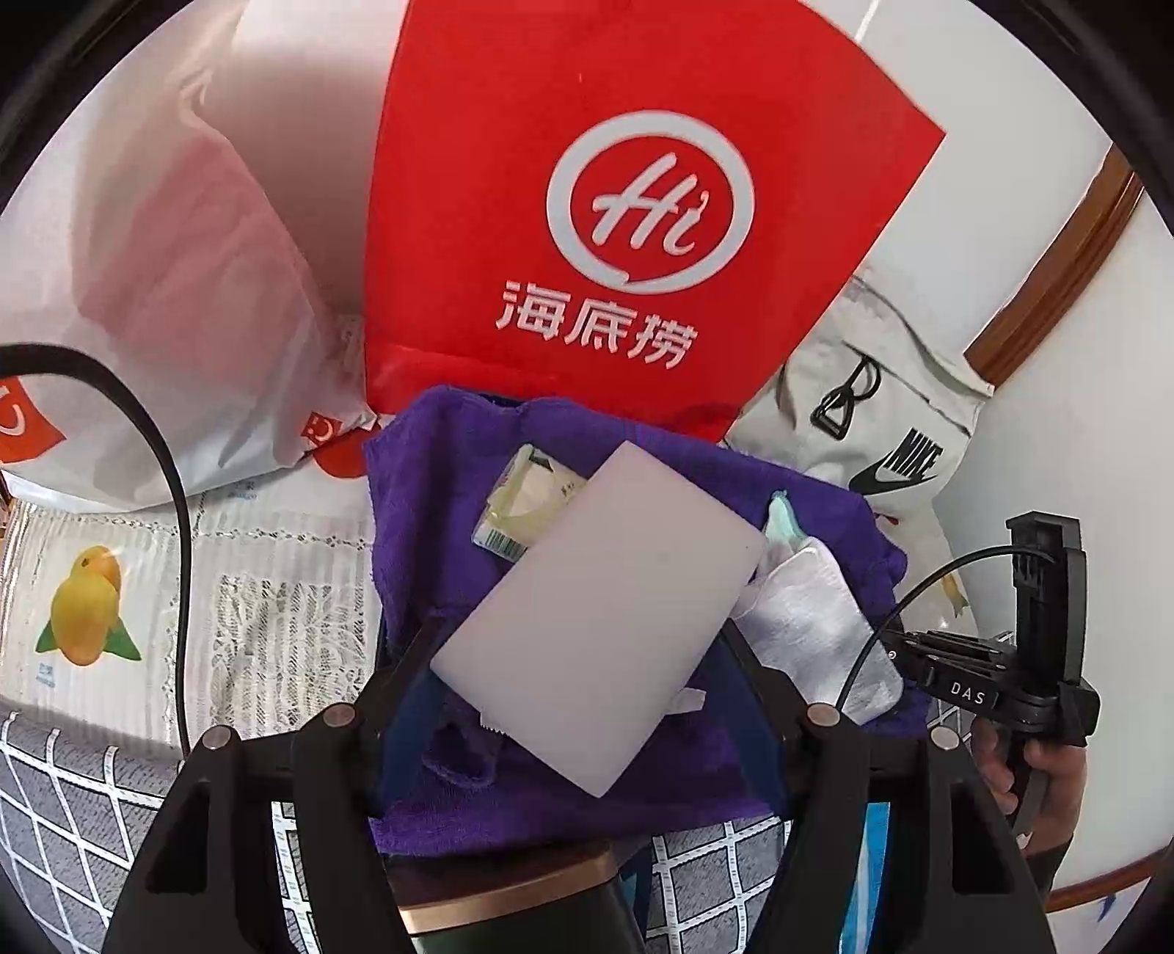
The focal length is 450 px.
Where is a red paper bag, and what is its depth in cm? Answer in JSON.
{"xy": [631, 221], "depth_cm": 15.5}
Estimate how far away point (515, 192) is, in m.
0.141
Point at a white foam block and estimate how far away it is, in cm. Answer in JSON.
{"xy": [598, 624], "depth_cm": 10.3}
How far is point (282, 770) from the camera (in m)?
0.060
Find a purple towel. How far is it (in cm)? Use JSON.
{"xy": [433, 470], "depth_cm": 20.4}
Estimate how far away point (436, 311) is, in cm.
18.9
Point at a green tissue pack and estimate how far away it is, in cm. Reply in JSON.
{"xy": [524, 503], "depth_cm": 20.5}
